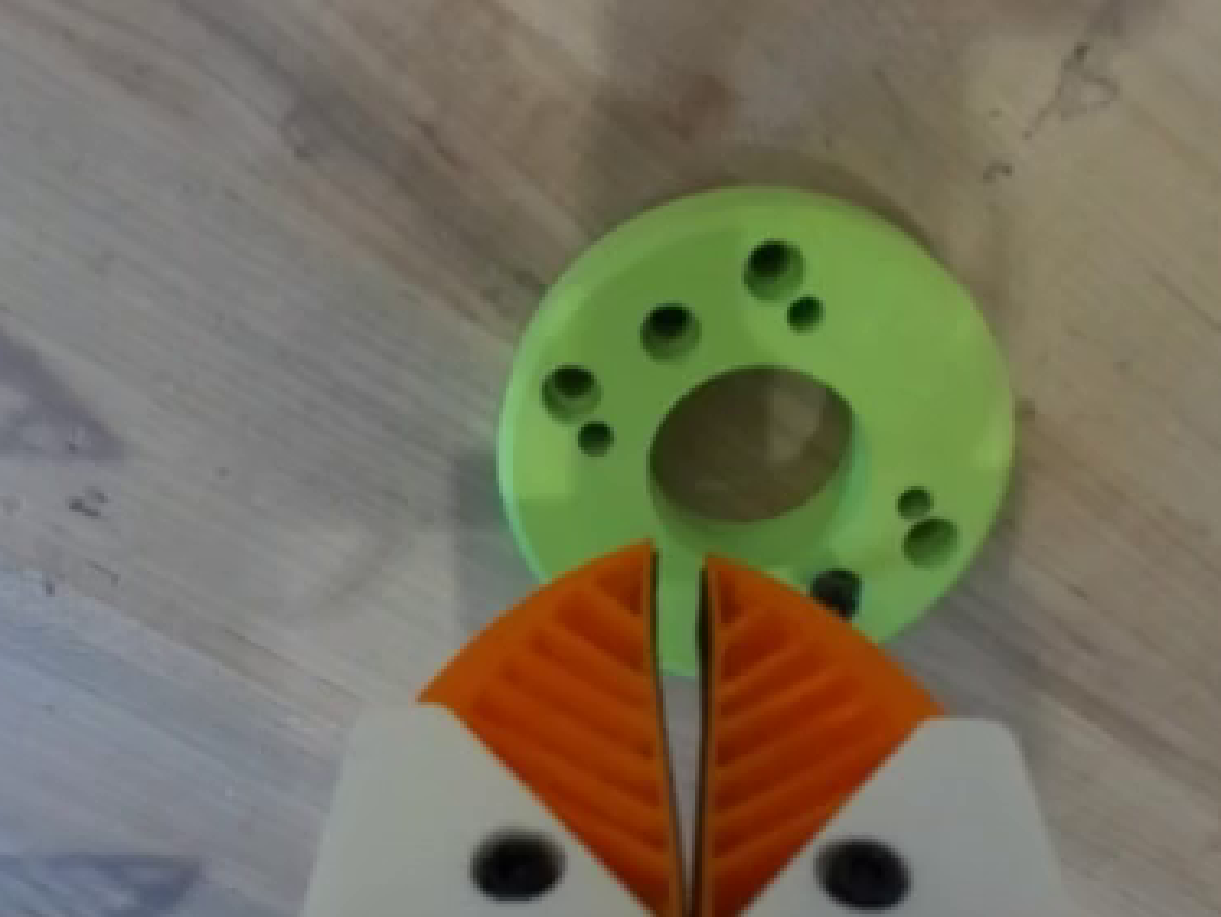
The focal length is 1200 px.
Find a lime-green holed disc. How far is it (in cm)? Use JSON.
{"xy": [742, 279], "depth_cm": 18.9}
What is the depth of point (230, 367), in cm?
21.3
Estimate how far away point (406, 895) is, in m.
0.13
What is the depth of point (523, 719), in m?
0.16
